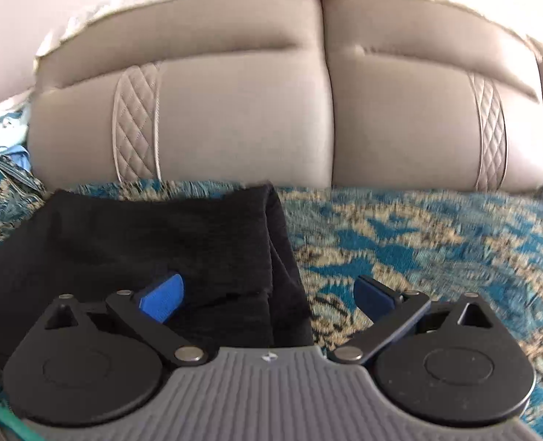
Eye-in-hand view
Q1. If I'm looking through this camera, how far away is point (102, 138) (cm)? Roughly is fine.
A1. I'd estimate 40 centimeters.

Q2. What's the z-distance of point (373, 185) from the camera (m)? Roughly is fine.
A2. Close to 0.44 meters.

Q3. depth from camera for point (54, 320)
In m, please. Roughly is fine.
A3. I'd say 0.06 meters.

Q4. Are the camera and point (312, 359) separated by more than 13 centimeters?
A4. Nope

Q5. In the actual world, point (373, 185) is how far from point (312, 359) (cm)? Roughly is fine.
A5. ~43 centimeters

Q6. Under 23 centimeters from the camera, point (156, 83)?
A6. Nope

